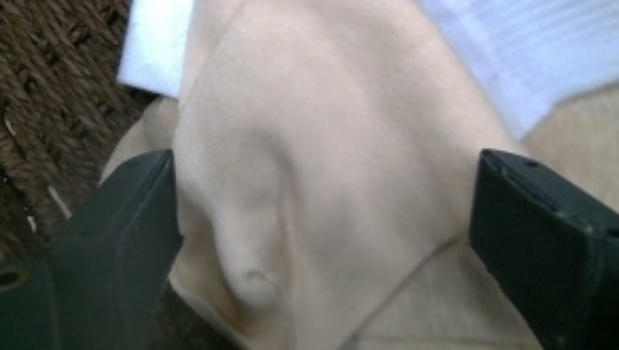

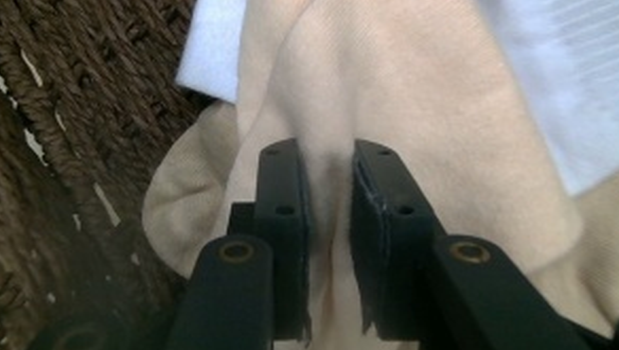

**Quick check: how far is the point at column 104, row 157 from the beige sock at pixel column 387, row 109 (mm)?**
roughly 98 mm

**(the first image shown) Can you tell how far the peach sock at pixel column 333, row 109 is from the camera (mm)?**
roughly 117 mm

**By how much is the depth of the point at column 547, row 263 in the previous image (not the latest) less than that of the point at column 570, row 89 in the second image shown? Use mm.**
42 mm

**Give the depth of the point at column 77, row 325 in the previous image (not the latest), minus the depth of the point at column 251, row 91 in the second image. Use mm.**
-39 mm

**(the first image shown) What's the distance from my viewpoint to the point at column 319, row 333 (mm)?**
roughly 127 mm

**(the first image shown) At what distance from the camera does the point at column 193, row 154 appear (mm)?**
roughly 122 mm

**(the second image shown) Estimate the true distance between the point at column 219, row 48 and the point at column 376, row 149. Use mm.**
roughly 62 mm

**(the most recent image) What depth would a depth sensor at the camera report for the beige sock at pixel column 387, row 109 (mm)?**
roughly 92 mm

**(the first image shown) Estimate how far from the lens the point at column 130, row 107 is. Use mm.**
roughly 146 mm

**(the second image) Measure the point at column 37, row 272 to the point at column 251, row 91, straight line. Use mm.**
roughly 67 mm

